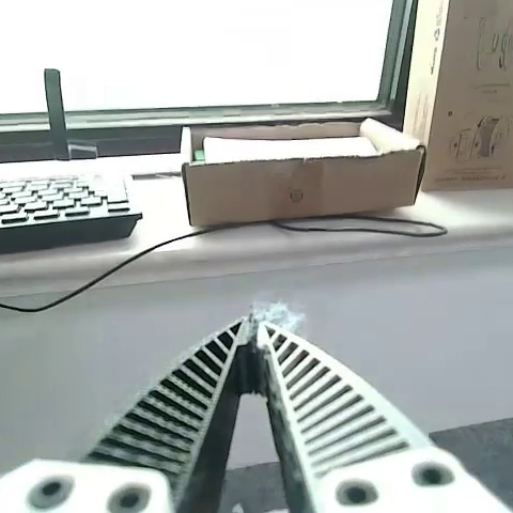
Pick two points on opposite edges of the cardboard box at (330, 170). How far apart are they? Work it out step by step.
Actual size: about 18.4 cm
Endpoints: (183, 177), (421, 166)
Size in pixels = sqrt((421 - 183)^2 + (177 - 166)^2) = 238 px
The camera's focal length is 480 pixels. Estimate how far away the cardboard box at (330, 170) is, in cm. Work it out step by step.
Depth = focal length * actual size / size in pixels = 480 * 18.4 / 238 = 37.1 cm
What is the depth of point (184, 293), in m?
0.39
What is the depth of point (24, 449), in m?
0.42
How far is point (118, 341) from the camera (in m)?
0.40
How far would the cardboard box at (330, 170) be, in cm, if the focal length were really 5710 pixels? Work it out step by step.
Depth = focal length * actual size / size in pixels = 5710 * 18.4 / 238 = 441.4 cm
